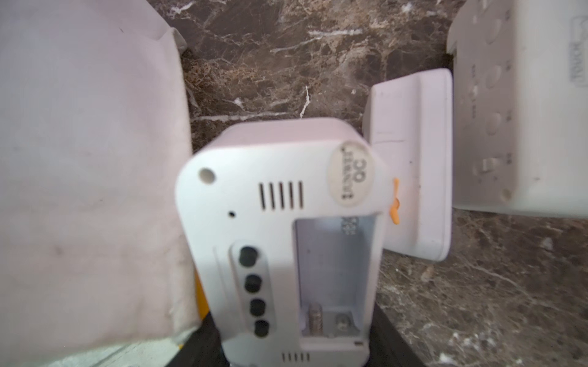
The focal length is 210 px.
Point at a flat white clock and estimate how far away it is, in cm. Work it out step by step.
Pixel: (413, 152)
Edge pixels: (407, 75), (407, 254)
Size in pixels = 254 − 75 = 179 px
True size ≈ 9.4 cm
Depth = focal length × true size / size in pixels = 210 × 9.4 / 179 = 11.0 cm
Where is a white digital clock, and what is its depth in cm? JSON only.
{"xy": [277, 203], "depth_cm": 5.2}
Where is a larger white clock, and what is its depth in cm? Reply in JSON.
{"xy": [525, 111], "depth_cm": 9.7}
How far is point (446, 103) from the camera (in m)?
0.10
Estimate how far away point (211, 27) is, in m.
0.20
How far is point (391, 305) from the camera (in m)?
0.16
